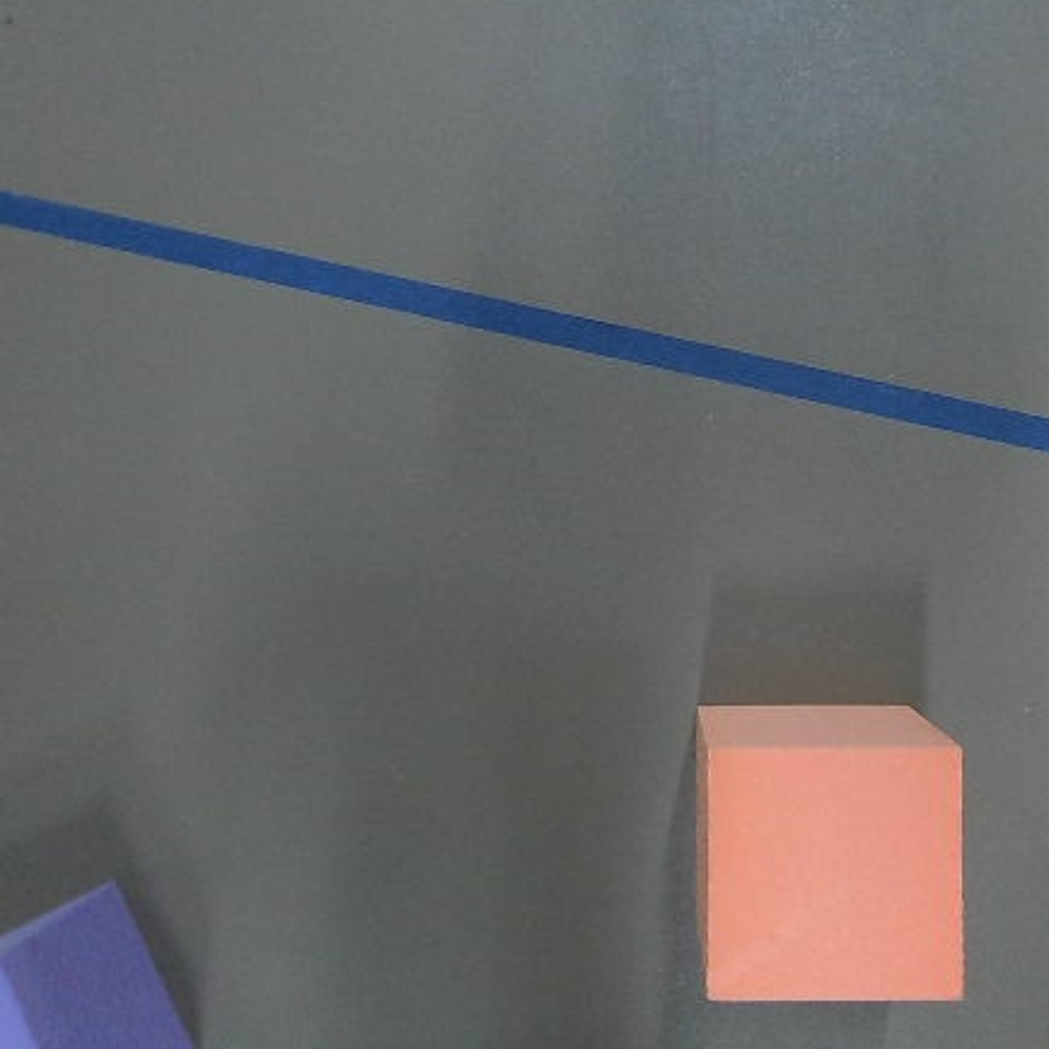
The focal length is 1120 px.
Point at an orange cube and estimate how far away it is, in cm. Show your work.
Position in the image: (832, 806)
Edges: (699, 853), (960, 853)
Apparent size = 960 - 699 = 261 px
True size: about 6.3 cm
Distance = focal length * true size / apparent size = 1120 * 6.3 / 261 = 27.0 cm
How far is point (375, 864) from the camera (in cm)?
33.2
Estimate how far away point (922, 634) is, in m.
0.33
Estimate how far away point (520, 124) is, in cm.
34.1
